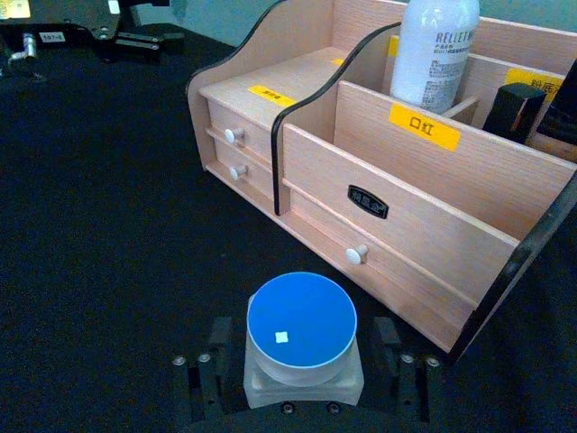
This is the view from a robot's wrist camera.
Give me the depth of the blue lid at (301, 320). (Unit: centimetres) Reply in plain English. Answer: Maybe 17.2 centimeters.
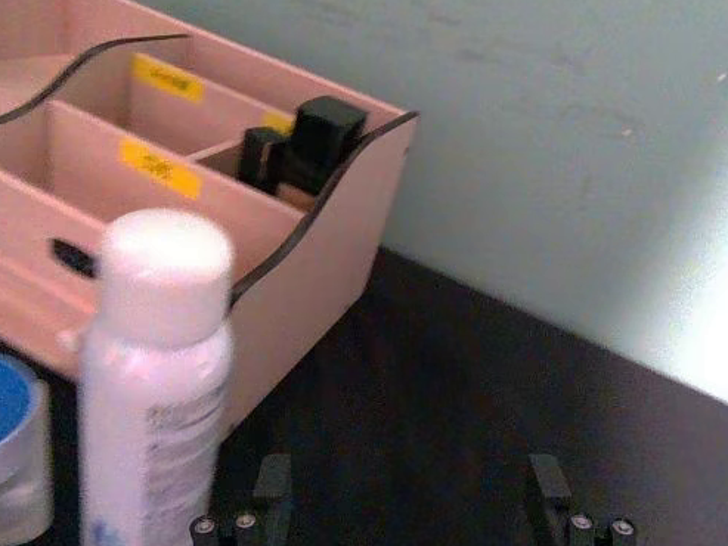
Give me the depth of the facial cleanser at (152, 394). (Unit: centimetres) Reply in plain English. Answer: Maybe 16.5 centimeters.
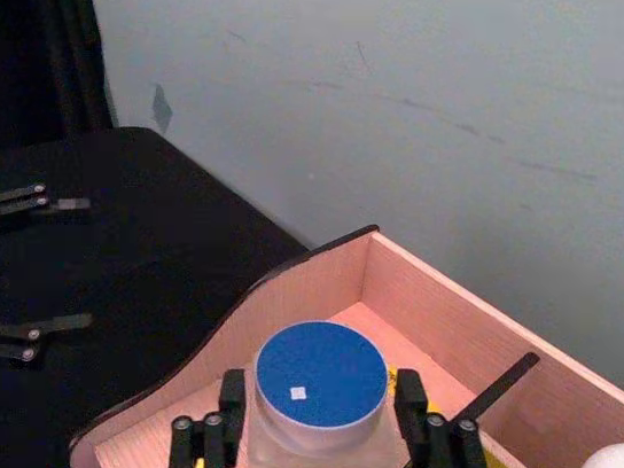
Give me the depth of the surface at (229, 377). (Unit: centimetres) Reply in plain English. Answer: Maybe 15.0 centimeters.
